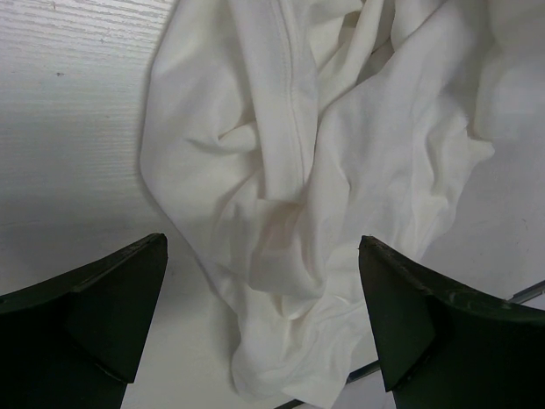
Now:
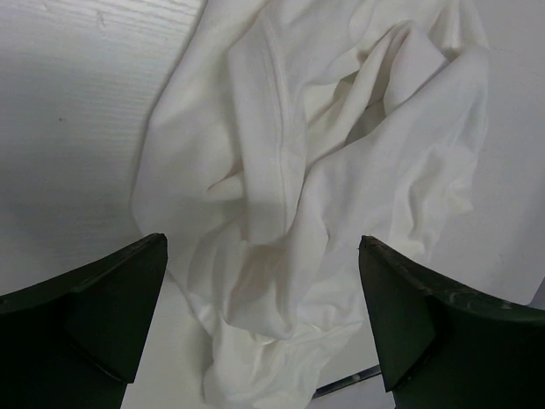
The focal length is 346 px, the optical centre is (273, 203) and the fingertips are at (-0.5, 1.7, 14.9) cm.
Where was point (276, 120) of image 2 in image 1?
[285, 51]
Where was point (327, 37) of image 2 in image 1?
out of view
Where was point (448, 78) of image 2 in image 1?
[456, 5]
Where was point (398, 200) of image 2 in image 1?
[416, 149]
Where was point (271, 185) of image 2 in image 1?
[285, 130]
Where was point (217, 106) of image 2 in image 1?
[221, 49]
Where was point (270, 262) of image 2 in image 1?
[291, 221]
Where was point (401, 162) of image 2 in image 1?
[416, 101]
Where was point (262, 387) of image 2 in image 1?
[295, 364]
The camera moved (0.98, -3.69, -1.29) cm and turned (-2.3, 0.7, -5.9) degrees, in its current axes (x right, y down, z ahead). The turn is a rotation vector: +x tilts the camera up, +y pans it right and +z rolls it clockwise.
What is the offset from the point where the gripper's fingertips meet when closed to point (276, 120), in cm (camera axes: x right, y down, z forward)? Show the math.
Same point in image 1: (285, 51)
Lens distortion: small
Without the rotation = (285, 51) rotated by (2.3, -0.7, 5.9) degrees = (298, 36)
Disparity in y = 36 − 120 = -84 px
Pixels from centre = 36 − 203 = -167 px
Depth = (focal length × move down − pixels from centre × move ahead) ÷ disparity = (346 × (-3.69) − (-167) × (-1.29)) ÷ (-84) = (-1276.74 − 215.43) ÷ (-84) = -1492.17 ÷ (-84) = 17.8 cm
Right of the camera = (x − centre x) × depth ÷ focal length = (276 − 273) × 17.8 ÷ 346 = 0.2 cm
Down from the camera = (y − centre y) × depth ÷ focal length = (120 − 203) × 17.8 ÷ 346 = -4.3 cm
From the fingertips = (right, down, depth) − fingertips = (0.2, -4.3, 17.8) − (-0.5, 1.7, 14.9) = (0.7, -6.0, 2.9) cm
Between the fingers? no
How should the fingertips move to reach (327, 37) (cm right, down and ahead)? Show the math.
Same point in image 1: out of view, so can't triangulate
Depth by eye ≈ 16.9 cm
Right of the camera = (x − centre x) × depth ÷ focal length = (327 − 273) × 16.9 ÷ 346 = 2.6 cm
Down from the camera = (y − centre y) × depth ÷ focal length = (37 − 203) × 16.9 ÷ 346 = -8.1 cm
From the fingertips = (right, down, depth) − fingertips = (2.6, -8.1, 16.9) − (-0.5, 1.7, 14.9) = (3.1, -9.8, 2.0) cm
Between the fingers? no
